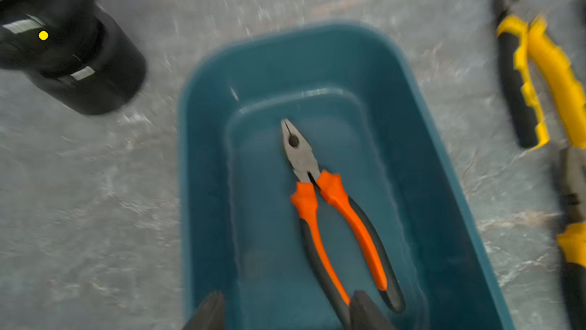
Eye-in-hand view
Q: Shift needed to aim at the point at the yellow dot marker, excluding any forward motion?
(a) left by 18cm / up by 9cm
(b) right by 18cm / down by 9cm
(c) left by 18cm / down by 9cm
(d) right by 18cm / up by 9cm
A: (a) left by 18cm / up by 9cm
